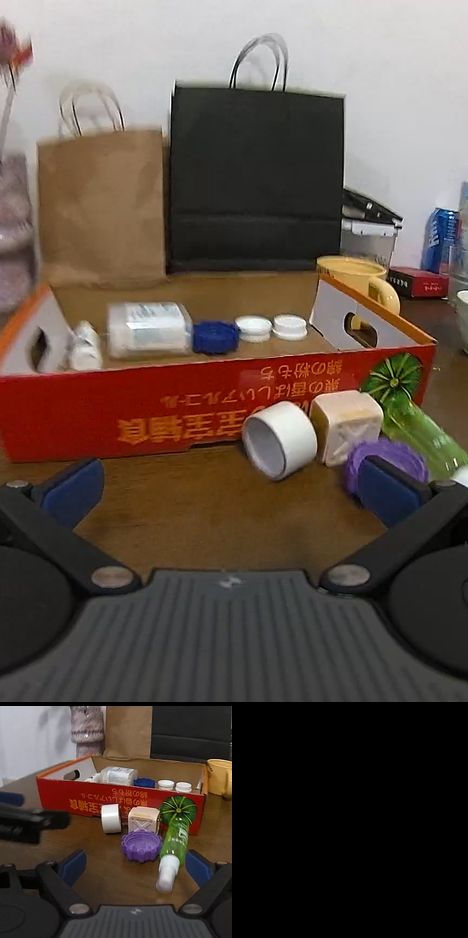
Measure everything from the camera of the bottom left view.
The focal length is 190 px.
The real width of the beige cube at (143, 822) is roughly 43 millimetres.
The red box at (63, 798) appears at a camera distance of 354 millimetres.
